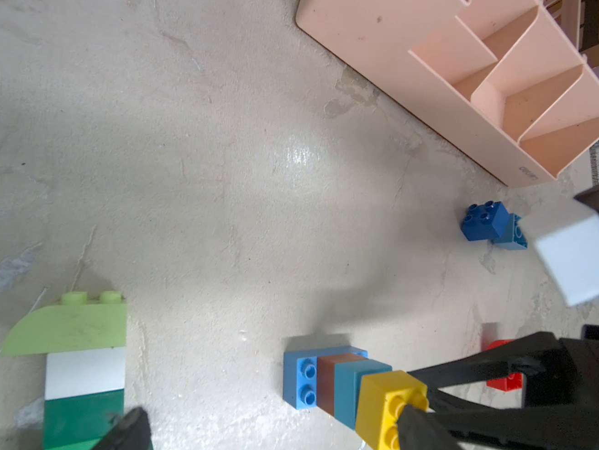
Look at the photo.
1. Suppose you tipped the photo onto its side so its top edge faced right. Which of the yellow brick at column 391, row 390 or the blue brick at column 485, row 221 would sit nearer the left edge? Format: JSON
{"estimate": "the yellow brick"}
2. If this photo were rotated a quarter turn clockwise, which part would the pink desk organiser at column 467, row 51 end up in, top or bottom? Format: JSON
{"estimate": "bottom"}
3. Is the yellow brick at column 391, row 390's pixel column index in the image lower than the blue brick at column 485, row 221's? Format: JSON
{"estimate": "yes"}
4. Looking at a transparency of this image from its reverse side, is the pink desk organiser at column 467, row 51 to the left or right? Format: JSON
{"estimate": "left"}
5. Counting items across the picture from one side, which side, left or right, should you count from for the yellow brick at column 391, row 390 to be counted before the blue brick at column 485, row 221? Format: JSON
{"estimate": "left"}
